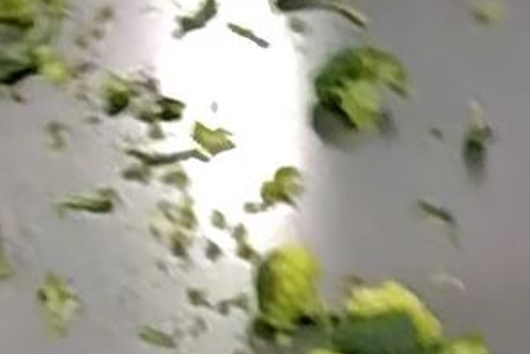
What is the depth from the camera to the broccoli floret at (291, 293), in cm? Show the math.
Edge pixels: (287, 244), (287, 331)
Physical span parallel to the image plane ≈ 4.5 cm
Span in the image = 331 - 244 = 87 px
Focal length ≈ 1280 px
Depth = focal length · physical span / span in the image = 1280 · 4.5 / 87 = 66.2 cm
